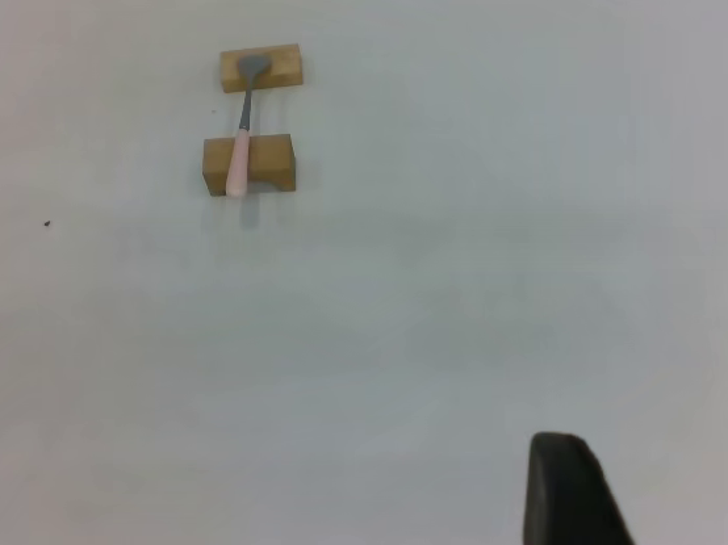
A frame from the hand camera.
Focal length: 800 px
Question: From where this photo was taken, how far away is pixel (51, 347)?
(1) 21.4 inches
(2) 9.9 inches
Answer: (1)

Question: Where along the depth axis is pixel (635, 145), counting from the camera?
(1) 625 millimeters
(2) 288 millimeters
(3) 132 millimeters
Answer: (1)

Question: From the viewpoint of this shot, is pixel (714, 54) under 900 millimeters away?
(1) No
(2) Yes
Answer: (2)

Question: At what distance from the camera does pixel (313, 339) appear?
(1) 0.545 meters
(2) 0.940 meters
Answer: (1)

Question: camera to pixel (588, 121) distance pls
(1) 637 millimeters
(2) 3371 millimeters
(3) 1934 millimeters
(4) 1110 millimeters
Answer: (1)

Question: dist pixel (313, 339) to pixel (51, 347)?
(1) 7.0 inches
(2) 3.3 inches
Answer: (1)

